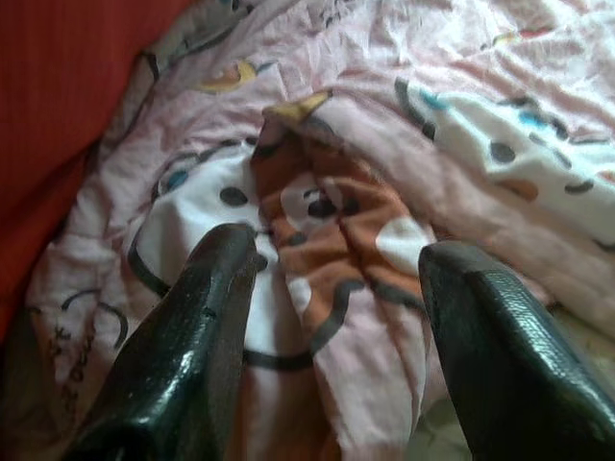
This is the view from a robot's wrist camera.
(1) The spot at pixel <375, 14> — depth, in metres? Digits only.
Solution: 0.444
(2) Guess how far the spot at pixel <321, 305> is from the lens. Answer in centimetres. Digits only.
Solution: 21.1
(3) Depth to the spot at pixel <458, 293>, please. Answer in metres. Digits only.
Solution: 0.076
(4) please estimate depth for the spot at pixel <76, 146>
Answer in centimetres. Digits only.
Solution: 29.4
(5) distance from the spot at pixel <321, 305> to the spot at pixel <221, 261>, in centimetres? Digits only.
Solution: 14.0
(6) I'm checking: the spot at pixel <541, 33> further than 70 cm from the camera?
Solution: no
